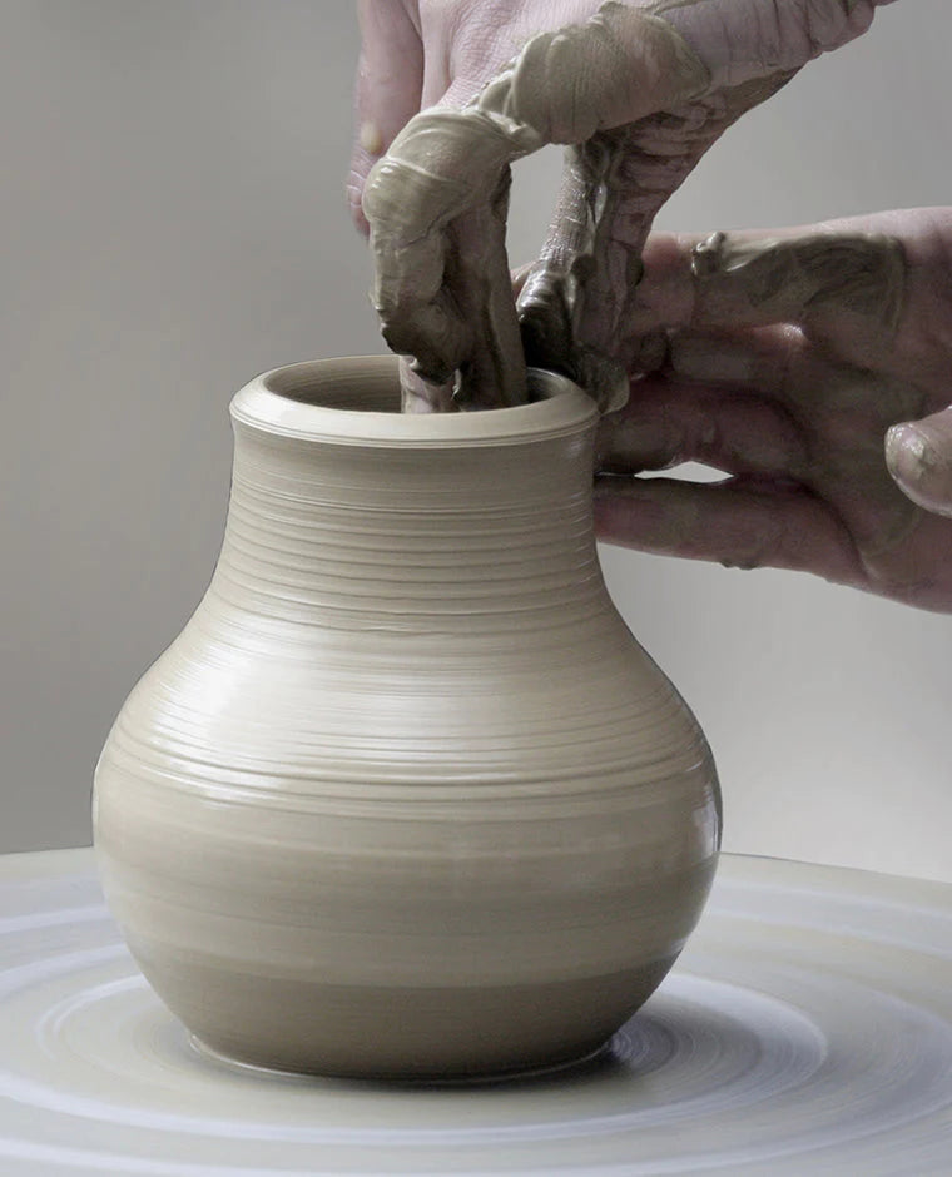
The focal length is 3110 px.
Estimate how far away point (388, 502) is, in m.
0.732
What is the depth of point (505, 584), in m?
0.739
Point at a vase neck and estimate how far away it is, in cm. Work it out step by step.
Pixel: (407, 531)
Endpoints: (227, 535), (591, 524)
Span in pixels = sqrt((591 - 227)**2 + (535 - 524)**2) = 364 px
Actual span ~ 8.6 cm
Depth = focal length * actual span / span in pixels = 3110 * 8.6 / 364 = 73.5 cm
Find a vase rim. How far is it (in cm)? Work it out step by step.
Pixel: (381, 418)
Endpoints: (233, 398), (596, 418)
Span in pixels = sqrt((596 - 233)**2 + (418 - 398)**2) = 364 px
Actual span ~ 8.8 cm
Depth = focal length * actual span / span in pixels = 3110 * 8.8 / 364 = 75.2 cm
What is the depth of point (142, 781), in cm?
74.4
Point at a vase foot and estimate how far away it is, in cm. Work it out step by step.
Pixel: (419, 1079)
Endpoints: (193, 1049), (606, 1061)
Span in pixels = sqrt((606 - 193)**2 + (1061 - 1049)**2) = 413 px
Actual span ~ 10.0 cm
Depth = focal length * actual span / span in pixels = 3110 * 10.0 / 413 = 75.3 cm
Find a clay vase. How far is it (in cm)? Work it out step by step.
Pixel: (405, 753)
Endpoints: (385, 357), (405, 1073)
Span in pixels = sqrt((405 - 385)**2 + (1073 - 357)**2) = 716 px
Actual span ~ 16.9 cm
Depth = focal length * actual span / span in pixels = 3110 * 16.9 / 716 = 73.4 cm
